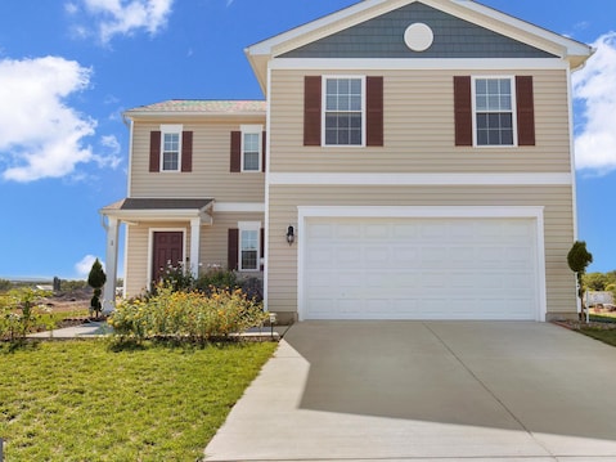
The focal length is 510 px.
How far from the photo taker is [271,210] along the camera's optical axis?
1105 cm

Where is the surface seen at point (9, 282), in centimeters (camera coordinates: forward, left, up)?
(2495, 1411, -244)

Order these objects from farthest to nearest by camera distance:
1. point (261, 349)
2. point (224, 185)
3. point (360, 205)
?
1. point (224, 185)
2. point (360, 205)
3. point (261, 349)

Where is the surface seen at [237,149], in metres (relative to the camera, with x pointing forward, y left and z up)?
(14.80, 2.03, 2.35)

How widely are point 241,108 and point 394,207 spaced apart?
6.55m

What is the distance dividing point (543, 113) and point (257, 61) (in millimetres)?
6530

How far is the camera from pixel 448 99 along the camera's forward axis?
11.1m

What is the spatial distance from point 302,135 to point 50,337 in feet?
20.4

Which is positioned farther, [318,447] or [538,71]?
[538,71]

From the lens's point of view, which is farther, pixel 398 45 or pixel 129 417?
pixel 398 45

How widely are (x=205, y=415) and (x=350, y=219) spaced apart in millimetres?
6724

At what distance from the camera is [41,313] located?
30.7 ft

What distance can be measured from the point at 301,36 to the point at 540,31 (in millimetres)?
5350

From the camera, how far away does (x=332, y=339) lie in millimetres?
8647

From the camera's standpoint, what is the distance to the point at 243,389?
18.8 ft

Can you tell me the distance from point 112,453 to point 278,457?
1.32 m

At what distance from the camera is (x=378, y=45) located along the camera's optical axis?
37.3ft

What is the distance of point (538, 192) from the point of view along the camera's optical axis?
10.8 metres

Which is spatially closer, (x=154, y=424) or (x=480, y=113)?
(x=154, y=424)

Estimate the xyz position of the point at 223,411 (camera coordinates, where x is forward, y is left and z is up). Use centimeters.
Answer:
(497, 82, -175)

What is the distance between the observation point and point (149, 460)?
394 centimetres

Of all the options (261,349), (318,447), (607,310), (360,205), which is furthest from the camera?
(607,310)

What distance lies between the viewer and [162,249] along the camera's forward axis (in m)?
14.8
